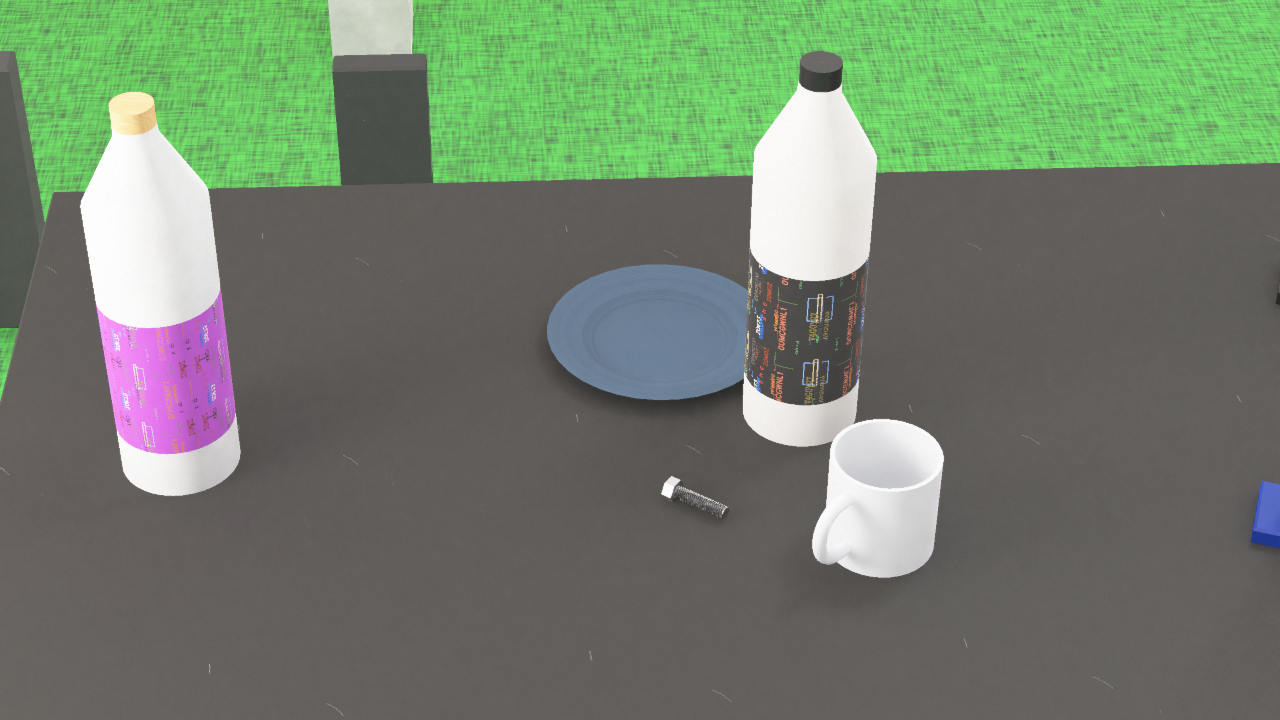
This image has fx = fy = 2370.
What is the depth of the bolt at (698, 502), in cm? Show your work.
Actual size ≈ 5.2 cm
Edge pixels: (663, 485), (725, 515)
Apparent size = √((725 - 663)² + (515 - 485)²) = 69 px
Depth = focal length × actual size / apparent size = 2370 × 5.2 / 69 = 178.6 cm
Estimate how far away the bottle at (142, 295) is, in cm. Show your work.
Actual size ≈ 8.6 cm
Edge pixels: (96, 302), (219, 284)
Apparent size = √((219 - 96)² + (302 - 284)²) = 124 px
Depth = focal length × actual size / apparent size = 2370 × 8.6 / 124 = 164.4 cm
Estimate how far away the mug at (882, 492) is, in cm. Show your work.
Actual size ≈ 11.3 cm
Edge pixels: (866, 575), (897, 421)
Apparent size = √((897 - 866)² + (575 - 421)²) = 157 px
Depth = focal length × actual size / apparent size = 2370 × 11.3 / 157 = 170.6 cm
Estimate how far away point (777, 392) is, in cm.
177.9
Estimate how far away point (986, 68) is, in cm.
383.0
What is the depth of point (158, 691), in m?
1.593
